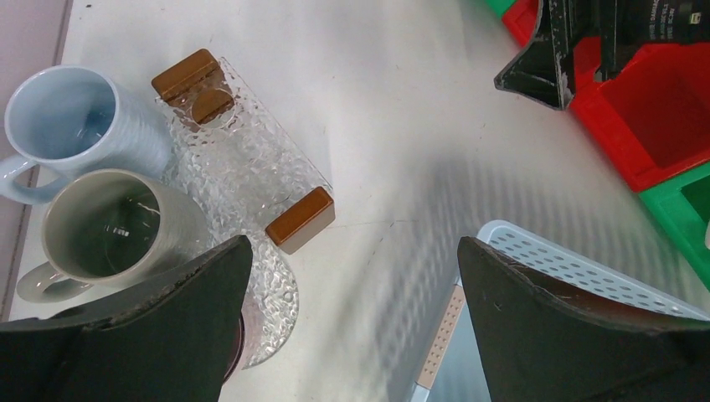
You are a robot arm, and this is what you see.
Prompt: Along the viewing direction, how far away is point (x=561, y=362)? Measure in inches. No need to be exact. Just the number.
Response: 3

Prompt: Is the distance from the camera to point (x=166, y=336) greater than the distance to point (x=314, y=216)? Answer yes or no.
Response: No.

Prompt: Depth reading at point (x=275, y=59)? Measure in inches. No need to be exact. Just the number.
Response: 16

